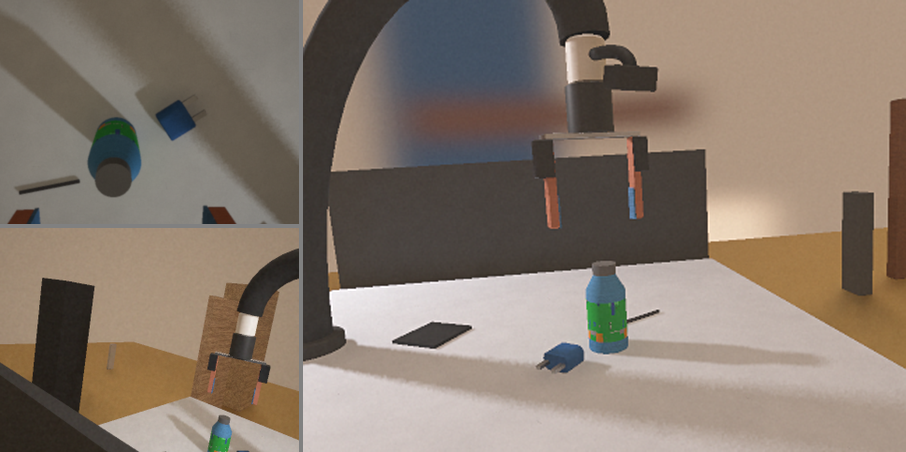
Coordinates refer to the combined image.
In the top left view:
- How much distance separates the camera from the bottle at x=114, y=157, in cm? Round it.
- ~22 centimetres
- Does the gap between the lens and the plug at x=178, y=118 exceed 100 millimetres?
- Yes
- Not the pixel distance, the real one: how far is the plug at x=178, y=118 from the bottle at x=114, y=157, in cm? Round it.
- ~10 centimetres
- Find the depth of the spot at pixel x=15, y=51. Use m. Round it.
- ~0.28 metres
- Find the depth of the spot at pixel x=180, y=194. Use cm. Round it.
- ~34 centimetres
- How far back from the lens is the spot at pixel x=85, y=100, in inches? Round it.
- ~12 inches
